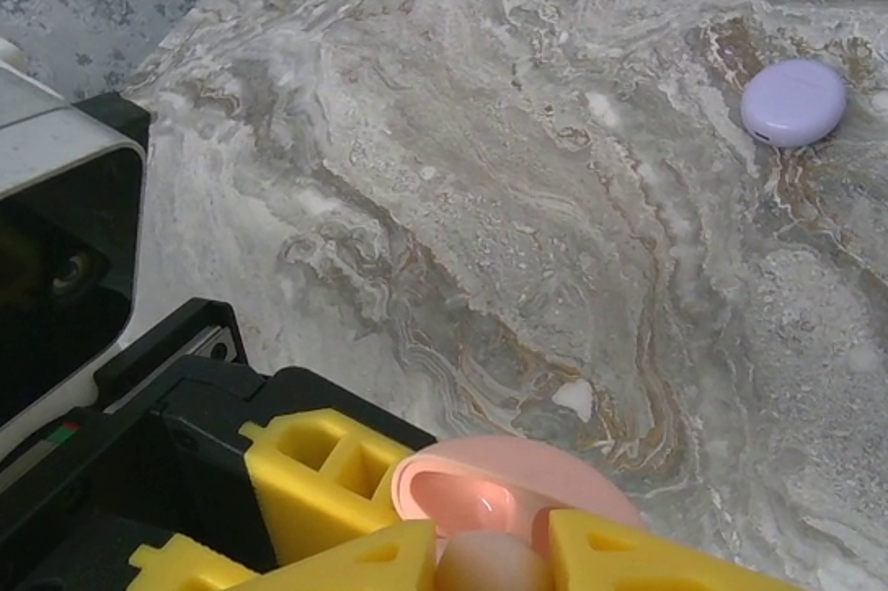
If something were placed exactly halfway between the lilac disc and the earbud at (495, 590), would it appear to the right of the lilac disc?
no
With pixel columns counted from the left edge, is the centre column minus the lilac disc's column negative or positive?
negative
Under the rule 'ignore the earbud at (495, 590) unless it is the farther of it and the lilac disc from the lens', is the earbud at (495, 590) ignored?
yes
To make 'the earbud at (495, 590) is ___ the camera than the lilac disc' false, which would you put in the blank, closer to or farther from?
farther from
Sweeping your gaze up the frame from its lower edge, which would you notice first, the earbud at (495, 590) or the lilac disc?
the earbud
